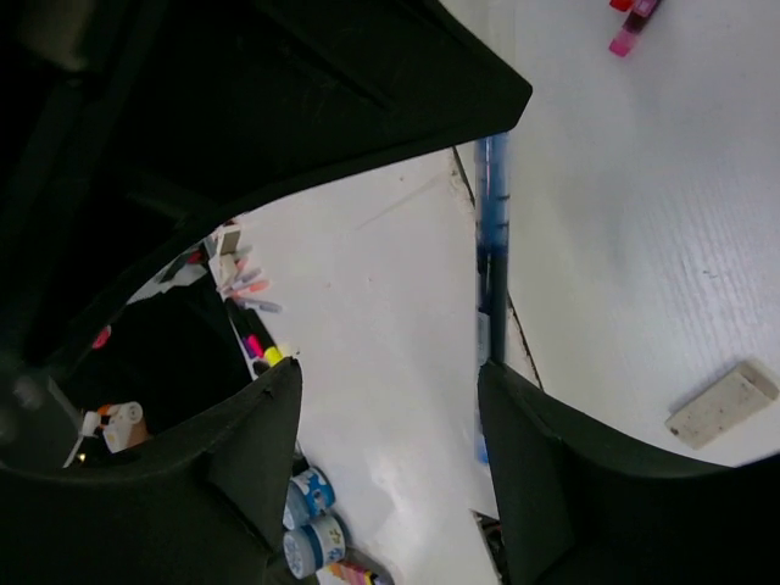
Question: After exchanging the two side halves of this picture, would the left half contain the red pen located at (624, 42)?
Answer: Yes

Question: Which of the beige-grey eraser block located at (746, 390) or the red pen located at (624, 42) survives longer if the picture is cropped upward from its bottom?
Answer: The red pen

Question: Would cropping away the left half of this picture keep the red pen located at (624, 42) in view?
Answer: Yes

Question: Suppose the beige-grey eraser block located at (746, 390) was the goal and the gripper had been traveling to the right as the camera sees it. Has it stopped short or overshot?
Answer: Stopped short

